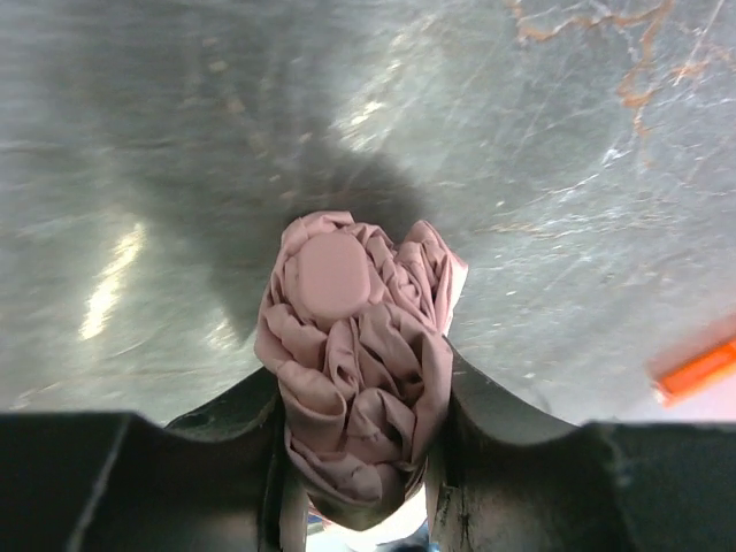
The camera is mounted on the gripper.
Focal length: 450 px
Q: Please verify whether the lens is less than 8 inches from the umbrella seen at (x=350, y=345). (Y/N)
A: Y
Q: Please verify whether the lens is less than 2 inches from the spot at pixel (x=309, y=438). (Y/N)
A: N
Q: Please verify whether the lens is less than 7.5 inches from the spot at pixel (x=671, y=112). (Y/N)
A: Y
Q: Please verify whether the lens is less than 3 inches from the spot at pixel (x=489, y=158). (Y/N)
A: N
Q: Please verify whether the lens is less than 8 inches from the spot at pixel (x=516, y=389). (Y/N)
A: N
